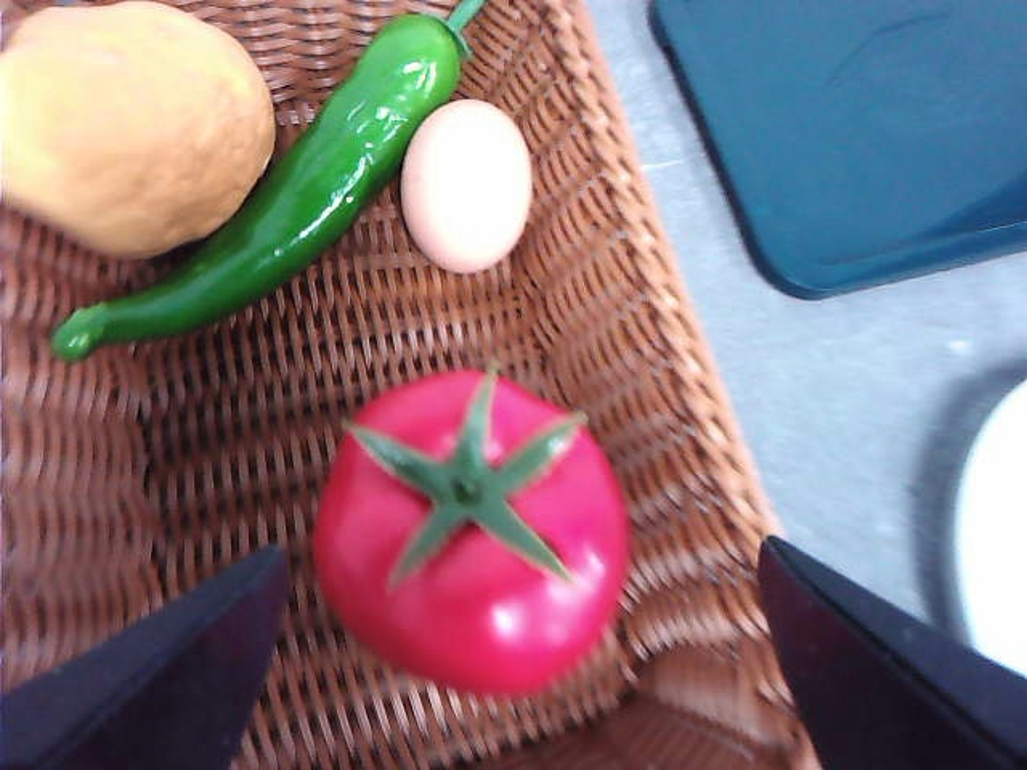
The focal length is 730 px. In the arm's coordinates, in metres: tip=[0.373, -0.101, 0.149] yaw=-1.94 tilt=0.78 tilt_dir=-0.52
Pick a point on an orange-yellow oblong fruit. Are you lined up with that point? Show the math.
Orange-yellow oblong fruit: pixel (130, 121)
Going straight down, the gripper lands at: (503, 597)
Gap right in the image: about -0.097 m
Gap up in the image: about 0.115 m
Image right, in the arm's axes = (cos(yaw), sin(yaw)) = (cos(-1.94), sin(-1.94)) = (-0.361, -0.933)
Image up, in the arm's axes = (-sin(yaw), cos(yaw)) = (0.933, -0.361)
Move = gap right * image right + gap up * image up = -0.097 * (-0.361, -0.933) + 0.115 * (0.933, -0.361) = (0.142, 0.049) m
Goal = tip + move = (0.373, -0.101) + (0.142, 0.049) = (0.515, -0.052) m
Length of the move = sqrt(0.142^2 + 0.049^2) = 0.150 m
Lined up (within 0.02 m)? 0.150 >= 0.02, so no
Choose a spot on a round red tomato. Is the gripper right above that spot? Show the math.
Round red tomato: pixel (469, 538)
Going straight down, the gripper lands at: (503, 597)
Gap right in the image: about -0.008 m
Gap up in the image: about 0.013 m
Image right, in the arm's axes = (cos(yaw), sin(yaw)) = (cos(-1.94), sin(-1.94)) = (-0.361, -0.933)
Image up, in the arm's axes = (-sin(yaw), cos(yaw)) = (0.933, -0.361)
Move = gap right * image right + gap up * image up = -0.008 * (-0.361, -0.933) + 0.013 * (0.933, -0.361) = (0.015, 0.003) m
Goal = tip + move = (0.373, -0.101) + (0.015, 0.003) = (0.388, -0.098) m
Length of the move = sqrt(0.015^2 + 0.003^2) = 0.015 m
Lined up (within 0.02 m)? 0.015 < 0.02, so yes
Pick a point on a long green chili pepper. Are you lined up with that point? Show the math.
Long green chili pepper: pixel (281, 199)
Going straight down, the gripper lands at: (503, 597)
Gap right in the image: about -0.068 m
Gap up in the image: about 0.127 m
Image right, in the arm's axes = (cos(yaw), sin(yaw)) = (cos(-1.94), sin(-1.94)) = (-0.361, -0.933)
Image up, in the arm's axes = (-sin(yaw), cos(yaw)) = (0.933, -0.361)
Move = gap right * image right + gap up * image up = -0.068 * (-0.361, -0.933) + 0.127 * (0.933, -0.361) = (0.143, 0.018) m
Goal = tip + move = (0.373, -0.101) + (0.143, 0.018) = (0.516, -0.083) m
Length of the move = sqrt(0.143^2 + 0.018^2) = 0.144 m
Lined up (within 0.02 m)? 0.144 >= 0.02, so no
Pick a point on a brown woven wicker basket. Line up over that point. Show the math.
Brown woven wicker basket: pixel (642, 344)
Going straight down, the gripper lands at: (503, 597)
Gap right in the image: about 0.044 m
Gap up in the image: about 0.076 m
Image right, in the arm's axes = (cos(yaw), sin(yaw)) = (cos(-1.94), sin(-1.94)) = (-0.361, -0.933)
Image up, in the arm's axes = (-sin(yaw), cos(yaw)) = (0.933, -0.361)
Move = gap right * image right + gap up * image up = 0.044 * (-0.361, -0.933) + 0.076 * (0.933, -0.361) = (0.055, -0.068) m
Goal = tip + move = (0.373, -0.101) + (0.055, -0.068) = (0.428, -0.169) m
Length of the move = sqrt(0.055^2 + (-0.068)^2) = 0.087 m
Lined up before the move (within 0.02 m)? 0.087 >= 0.02, so no
